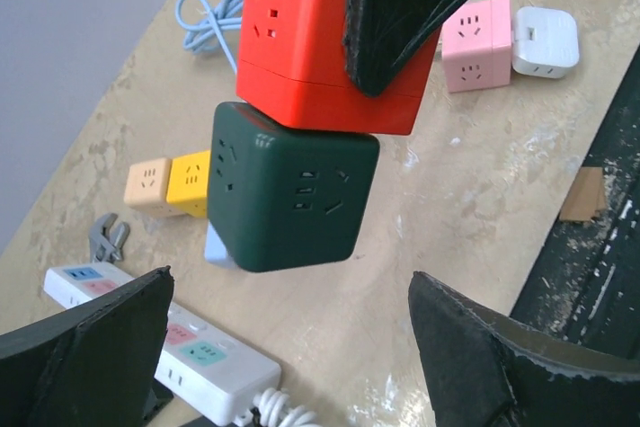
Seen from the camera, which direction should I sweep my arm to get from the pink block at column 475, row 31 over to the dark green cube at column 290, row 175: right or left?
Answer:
left
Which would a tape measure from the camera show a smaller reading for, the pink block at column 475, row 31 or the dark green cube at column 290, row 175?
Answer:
the dark green cube
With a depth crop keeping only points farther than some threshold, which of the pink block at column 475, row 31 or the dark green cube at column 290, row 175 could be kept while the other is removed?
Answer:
the pink block
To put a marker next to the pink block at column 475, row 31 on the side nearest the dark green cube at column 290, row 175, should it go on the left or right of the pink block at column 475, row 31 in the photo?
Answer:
left
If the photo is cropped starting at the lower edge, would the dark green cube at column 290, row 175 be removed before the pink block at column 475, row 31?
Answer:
yes
